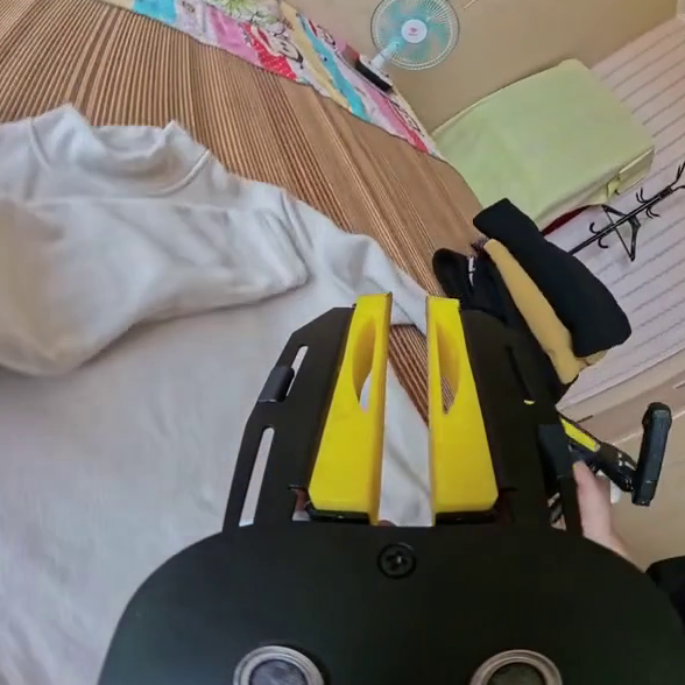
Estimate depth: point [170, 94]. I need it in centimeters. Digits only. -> 37.7
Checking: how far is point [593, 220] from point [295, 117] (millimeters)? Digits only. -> 2221
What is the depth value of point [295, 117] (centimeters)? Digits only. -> 59.2
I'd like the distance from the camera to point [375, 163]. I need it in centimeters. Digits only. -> 74.4
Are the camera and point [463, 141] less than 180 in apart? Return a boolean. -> True
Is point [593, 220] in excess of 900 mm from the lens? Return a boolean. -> True
